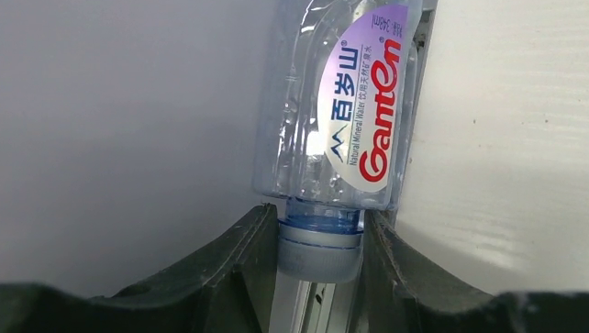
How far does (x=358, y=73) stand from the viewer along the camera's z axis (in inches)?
5.03

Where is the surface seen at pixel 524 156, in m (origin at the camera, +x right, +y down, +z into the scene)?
(0.079, -0.003, 0.129)

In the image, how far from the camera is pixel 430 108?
0.151 metres

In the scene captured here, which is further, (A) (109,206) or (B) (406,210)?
(B) (406,210)

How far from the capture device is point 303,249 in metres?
0.132

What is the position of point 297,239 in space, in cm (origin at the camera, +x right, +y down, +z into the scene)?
(0.1, 2.4, 13.3)

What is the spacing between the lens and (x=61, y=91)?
3.99 inches

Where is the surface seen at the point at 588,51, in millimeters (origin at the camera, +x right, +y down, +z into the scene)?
(99, -39, 124)

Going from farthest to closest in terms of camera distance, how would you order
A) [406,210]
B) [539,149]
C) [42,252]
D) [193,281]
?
[406,210] > [539,149] > [42,252] > [193,281]

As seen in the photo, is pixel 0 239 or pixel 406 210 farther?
pixel 406 210

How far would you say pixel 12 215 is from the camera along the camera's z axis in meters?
0.097

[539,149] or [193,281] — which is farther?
[539,149]

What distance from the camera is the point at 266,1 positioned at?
0.518 ft

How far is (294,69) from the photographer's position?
0.132 meters

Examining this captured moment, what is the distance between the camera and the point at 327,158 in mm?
129

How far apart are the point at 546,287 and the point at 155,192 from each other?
0.414 ft

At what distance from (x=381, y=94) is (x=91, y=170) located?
0.088 metres

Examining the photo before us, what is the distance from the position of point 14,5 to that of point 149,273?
0.259ft

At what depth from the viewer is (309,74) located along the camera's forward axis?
130mm

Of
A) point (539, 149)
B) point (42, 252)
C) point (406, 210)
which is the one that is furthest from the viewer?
point (406, 210)

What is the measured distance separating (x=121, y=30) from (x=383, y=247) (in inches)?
3.55

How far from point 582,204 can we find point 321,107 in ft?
0.290

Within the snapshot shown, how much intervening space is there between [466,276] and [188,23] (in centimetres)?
12.4
